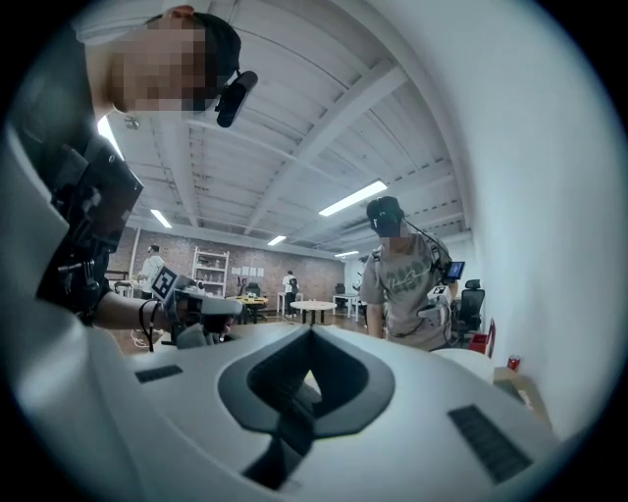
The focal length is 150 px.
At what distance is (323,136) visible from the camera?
4.804 feet

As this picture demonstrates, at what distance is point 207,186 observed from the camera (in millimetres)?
2676

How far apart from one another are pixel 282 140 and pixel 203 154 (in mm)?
1345

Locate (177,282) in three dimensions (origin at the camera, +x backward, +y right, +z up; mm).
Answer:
(-211, -247, -64)

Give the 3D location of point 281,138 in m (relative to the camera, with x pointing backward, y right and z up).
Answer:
(-1.768, -0.425, 1.539)

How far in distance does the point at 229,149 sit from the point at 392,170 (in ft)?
9.126

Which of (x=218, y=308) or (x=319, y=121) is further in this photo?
(x=319, y=121)

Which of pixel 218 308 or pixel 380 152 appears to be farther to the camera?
pixel 380 152

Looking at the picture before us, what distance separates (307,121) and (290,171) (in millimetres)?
760

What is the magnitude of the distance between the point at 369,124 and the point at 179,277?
231.3 cm

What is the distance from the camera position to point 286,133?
1689mm

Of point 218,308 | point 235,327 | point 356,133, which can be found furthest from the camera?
point 356,133

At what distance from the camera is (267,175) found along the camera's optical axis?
2542 millimetres

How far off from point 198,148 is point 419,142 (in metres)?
3.381

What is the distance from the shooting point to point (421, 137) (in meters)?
1.529

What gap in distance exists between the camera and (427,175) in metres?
2.075

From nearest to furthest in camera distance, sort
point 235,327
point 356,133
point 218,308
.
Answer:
point 218,308
point 235,327
point 356,133

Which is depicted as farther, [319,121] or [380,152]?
[380,152]

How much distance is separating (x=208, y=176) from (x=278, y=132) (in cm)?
174.5

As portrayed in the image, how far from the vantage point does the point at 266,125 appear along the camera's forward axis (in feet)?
5.013

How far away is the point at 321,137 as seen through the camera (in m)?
1.481

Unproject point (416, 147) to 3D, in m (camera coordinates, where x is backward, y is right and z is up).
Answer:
(-1.721, 1.620, 1.555)

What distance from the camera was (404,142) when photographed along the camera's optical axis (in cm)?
168.2
